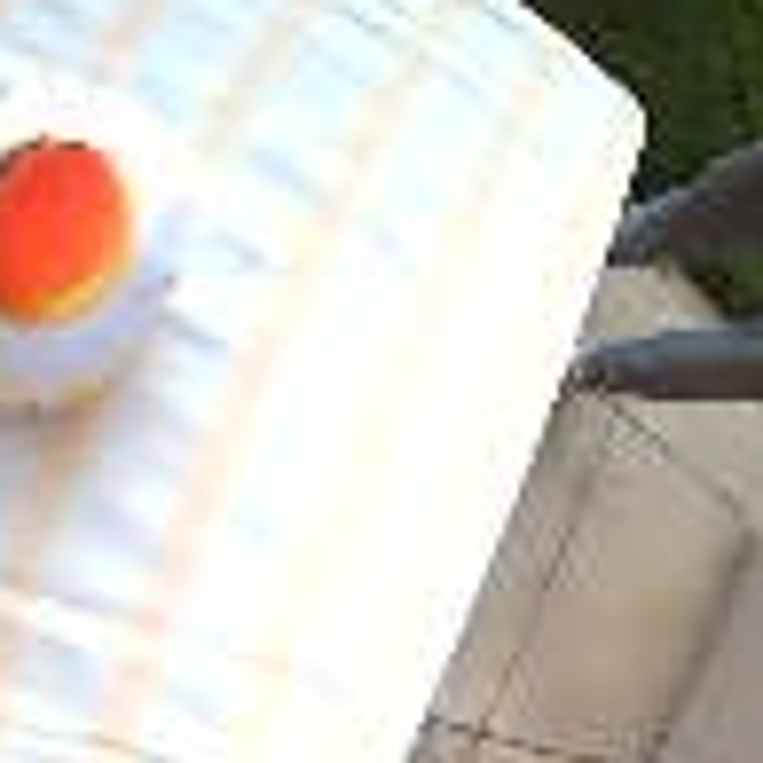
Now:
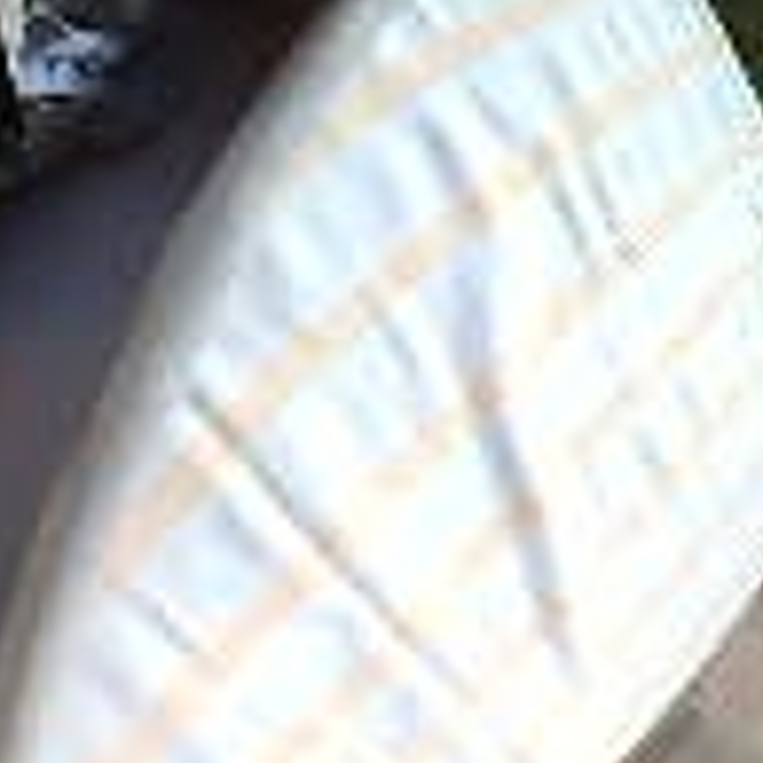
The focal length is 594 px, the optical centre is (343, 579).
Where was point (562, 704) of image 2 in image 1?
[292, 585]
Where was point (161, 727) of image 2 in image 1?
out of view
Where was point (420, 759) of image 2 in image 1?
[126, 708]
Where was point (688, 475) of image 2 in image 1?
[334, 258]
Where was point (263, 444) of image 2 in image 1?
out of view
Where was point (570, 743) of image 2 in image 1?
[351, 633]
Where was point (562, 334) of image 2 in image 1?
hidden
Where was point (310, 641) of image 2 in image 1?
out of view
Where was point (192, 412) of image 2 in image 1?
out of view
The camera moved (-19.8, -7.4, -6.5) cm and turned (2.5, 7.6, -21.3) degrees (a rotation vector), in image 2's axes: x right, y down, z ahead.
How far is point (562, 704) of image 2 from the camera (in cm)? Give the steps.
In image 1: (292, 585)
Lens distortion: too large to triangulate
Depth by eye ≈ 35.3 cm
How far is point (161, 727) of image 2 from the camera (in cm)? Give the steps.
In image 1: out of view, so can't triangulate
Depth by eye ≈ 25.9 cm
